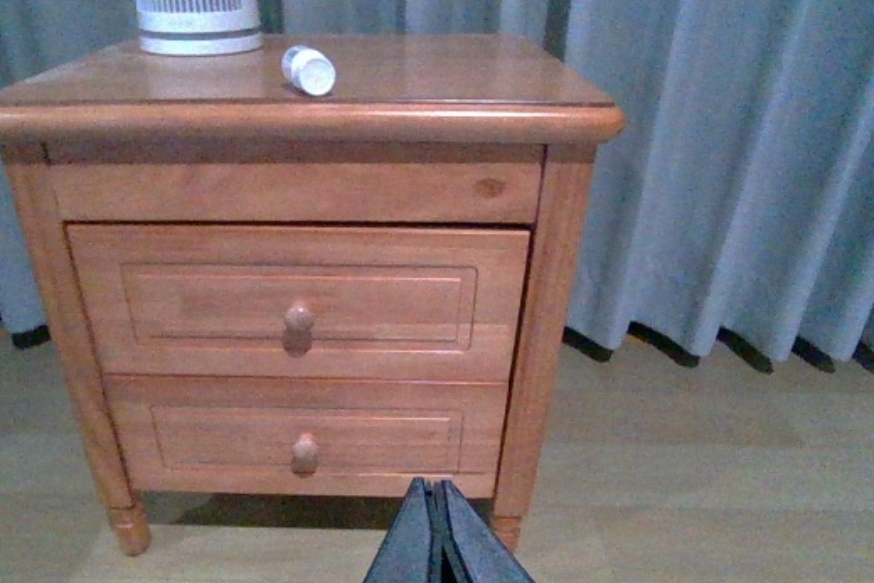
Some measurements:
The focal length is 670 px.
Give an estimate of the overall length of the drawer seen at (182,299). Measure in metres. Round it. 0.38 m
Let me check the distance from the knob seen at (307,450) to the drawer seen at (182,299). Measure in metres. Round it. 0.19 m
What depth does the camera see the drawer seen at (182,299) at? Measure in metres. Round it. 0.58 m
